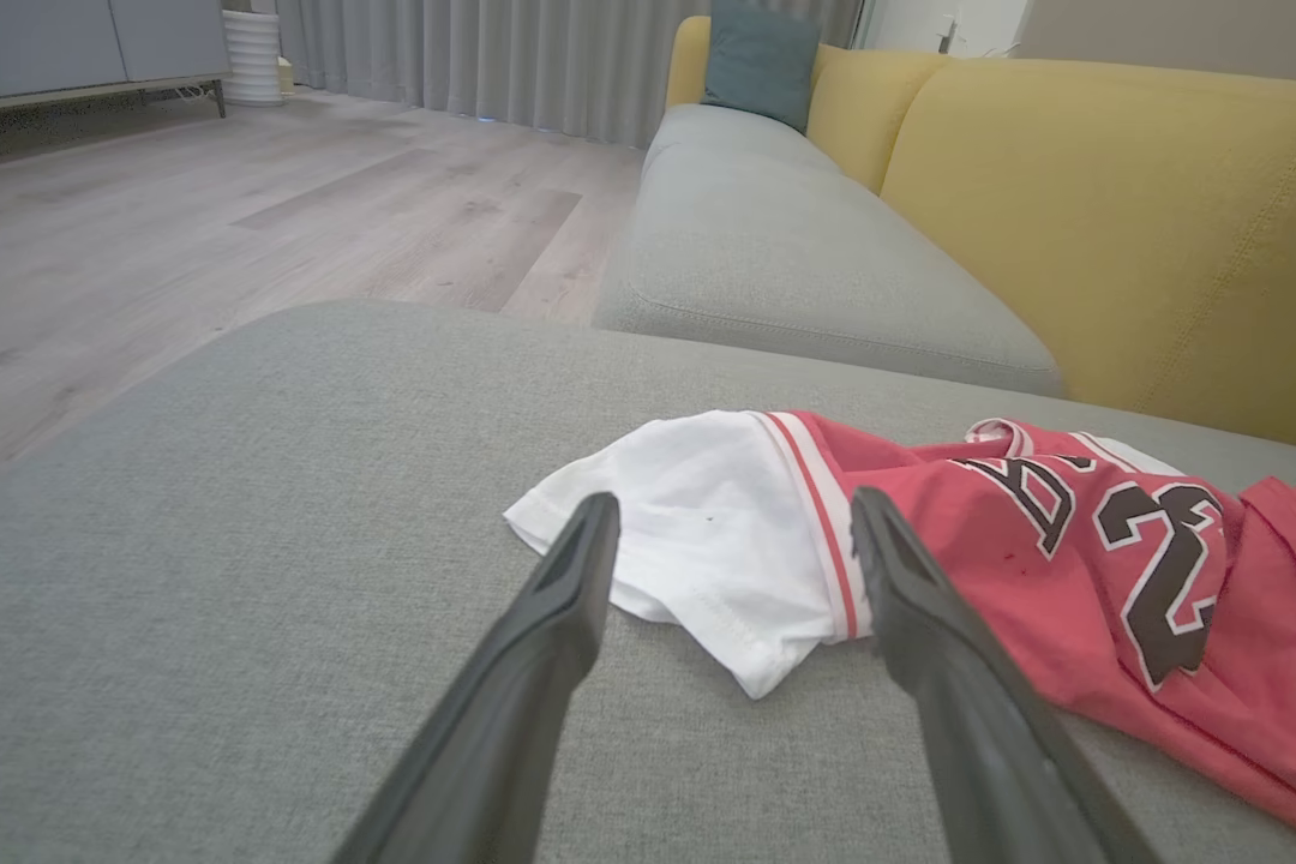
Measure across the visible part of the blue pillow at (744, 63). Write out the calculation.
True span ≈ 44.0 cm
Edge pixels: (708, 58), (811, 73)
Span in pixels = sqrt((811 - 708)^2 + (73 - 58)^2) = 104 px
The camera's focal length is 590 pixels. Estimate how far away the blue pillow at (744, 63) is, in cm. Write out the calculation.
Distance = focal length * true span / span in pixels = 590 * 44.0 / 104 = 249.6 cm
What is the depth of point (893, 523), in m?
0.09
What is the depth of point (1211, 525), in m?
0.25
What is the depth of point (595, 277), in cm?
158.0
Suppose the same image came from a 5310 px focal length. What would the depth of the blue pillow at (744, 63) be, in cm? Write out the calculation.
Distance = focal length * true span / span in pixels = 5310 * 44.0 / 104 = 2246.5 cm
